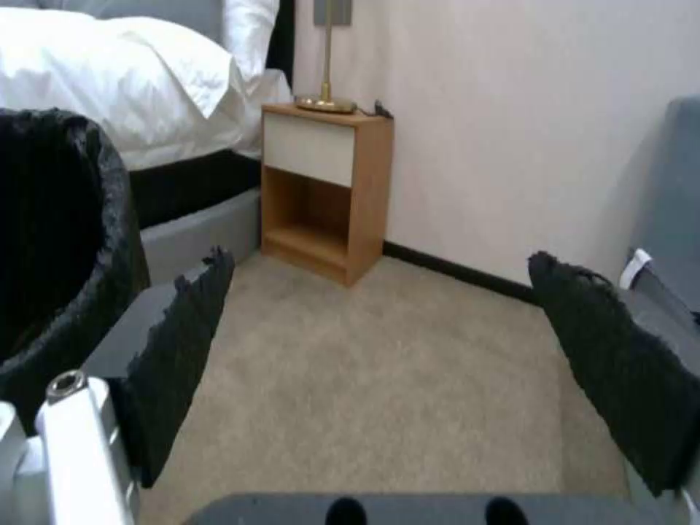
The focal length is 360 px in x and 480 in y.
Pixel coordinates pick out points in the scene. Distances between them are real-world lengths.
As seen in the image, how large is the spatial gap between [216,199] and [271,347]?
0.505 metres

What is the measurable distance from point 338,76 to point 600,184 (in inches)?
39.83

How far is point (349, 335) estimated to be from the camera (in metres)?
1.064

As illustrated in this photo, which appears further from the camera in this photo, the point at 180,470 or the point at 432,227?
the point at 432,227

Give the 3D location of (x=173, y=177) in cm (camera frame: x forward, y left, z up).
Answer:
(108.0, 54.2, 19.7)

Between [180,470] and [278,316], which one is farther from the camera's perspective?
[278,316]

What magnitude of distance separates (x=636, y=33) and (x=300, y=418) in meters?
1.225

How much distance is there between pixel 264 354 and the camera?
95.5 cm

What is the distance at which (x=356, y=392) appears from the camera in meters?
0.873

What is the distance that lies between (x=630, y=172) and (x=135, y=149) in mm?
1444

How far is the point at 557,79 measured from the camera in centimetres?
113.1

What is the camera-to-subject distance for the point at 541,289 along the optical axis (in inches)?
4.62

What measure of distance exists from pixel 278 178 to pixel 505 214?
87.3 centimetres

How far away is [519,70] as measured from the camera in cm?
117.5

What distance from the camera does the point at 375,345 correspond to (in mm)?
1036

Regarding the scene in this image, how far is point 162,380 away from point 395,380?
2.884 ft

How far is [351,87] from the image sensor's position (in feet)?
4.858

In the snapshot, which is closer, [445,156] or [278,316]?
[278,316]

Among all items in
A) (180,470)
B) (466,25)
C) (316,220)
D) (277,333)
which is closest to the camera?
(180,470)

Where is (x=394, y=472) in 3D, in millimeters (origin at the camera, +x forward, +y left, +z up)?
(706, -86, -313)

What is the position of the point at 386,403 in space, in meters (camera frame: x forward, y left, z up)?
(0.851, -0.086, -0.252)

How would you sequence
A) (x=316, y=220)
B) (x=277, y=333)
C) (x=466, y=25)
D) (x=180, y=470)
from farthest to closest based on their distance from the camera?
1. (x=316, y=220)
2. (x=466, y=25)
3. (x=277, y=333)
4. (x=180, y=470)

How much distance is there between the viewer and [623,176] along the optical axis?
1.101 metres
